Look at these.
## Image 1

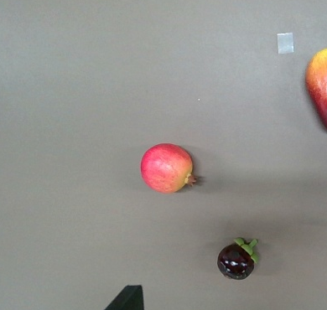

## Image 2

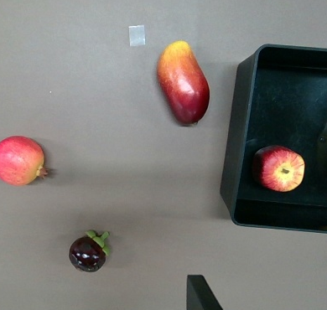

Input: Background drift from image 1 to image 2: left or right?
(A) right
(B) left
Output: (B)
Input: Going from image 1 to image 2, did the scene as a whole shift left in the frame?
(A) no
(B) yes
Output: (B)
